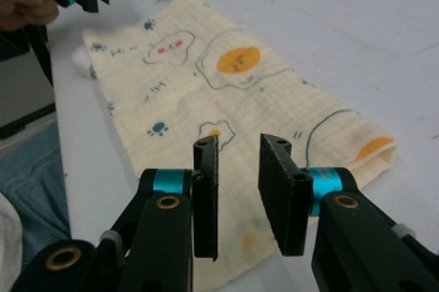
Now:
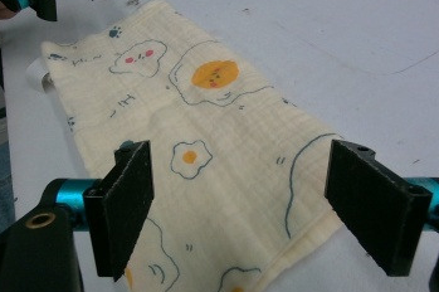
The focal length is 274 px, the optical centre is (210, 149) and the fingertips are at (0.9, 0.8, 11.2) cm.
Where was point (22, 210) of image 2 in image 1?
[72, 183]
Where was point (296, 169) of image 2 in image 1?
[312, 142]
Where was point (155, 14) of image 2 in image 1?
[185, 6]
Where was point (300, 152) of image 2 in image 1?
[316, 127]
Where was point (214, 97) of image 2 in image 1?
[237, 81]
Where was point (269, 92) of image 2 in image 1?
[289, 74]
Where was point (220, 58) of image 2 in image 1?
[244, 45]
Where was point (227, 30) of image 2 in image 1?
[251, 19]
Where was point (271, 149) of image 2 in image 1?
[289, 125]
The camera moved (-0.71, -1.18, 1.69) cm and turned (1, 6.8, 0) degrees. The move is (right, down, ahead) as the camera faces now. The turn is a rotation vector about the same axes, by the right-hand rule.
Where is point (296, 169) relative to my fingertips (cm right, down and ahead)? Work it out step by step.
Match in image 1: (312, 142)
Lens distortion: small
Without the rotation = (312, 142) rotated by (-1, -6.8, 0) degrees = (276, 147)
Disparity in y = 147 - 169 = -22 px
Pixels from centre = 147 - 149 = -2 px
Depth = (focal length * move down - pixels from centre * move ahead) / disparity = (274 * (-1.18) - (-2) * 1.69) / (-22) = (-323.32 - (-3.38)) / (-22) = -319.94 / (-22) = 14.5 cm
Right of the camera = (x - centre x) * depth / focal length = (296 - 210) * 14.5 / 274 = 4.6 cm
Down from the camera = (y - centre y) * depth / focal length = (169 - 149) * 14.5 / 274 = 1.1 cm
Offset = (right, down, depth) - fingertips = (4.6, 1.1, 14.5) - (0.9, 0.8, 11.2) = (3.7, 0.3, 3.3) cm
Is that point where the fingertips would close? no
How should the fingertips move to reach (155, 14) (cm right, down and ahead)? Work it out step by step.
Match in image 1: (185, 6)
Lens distortion: small
Without the rotation = (185, 6) rotated by (-1, -6.8, 0) degrees = (152, 10)
Disparity in y = 10 - 14 = -4 px, too small to triangulate
Estimated depth ≈ 27.2 cm
Right of the camera = (x - centre x) * depth / focal length = (155 - 210) * 27.2 / 274 = -5.5 cm
Down from the camera = (y - centre y) * depth / focal length = (14 - 149) * 27.2 / 274 = -13.4 cm
Offset = (right, down, depth) - fingertips = (-5.5, -13.4, 27.2) - (0.9, 0.8, 11.2) = (-6.4, -14.2, 16.0) cm
Is that point where the fingertips would close? no
